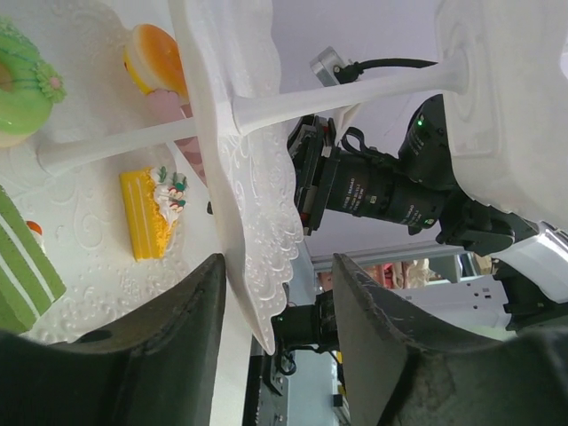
(1) Locate the orange-topped pastry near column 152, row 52 in 3D relative to the camera. Output x, y, z in millimeters, where the axes are x right, y down, z forward.
Solution: [-105, -130, 305]
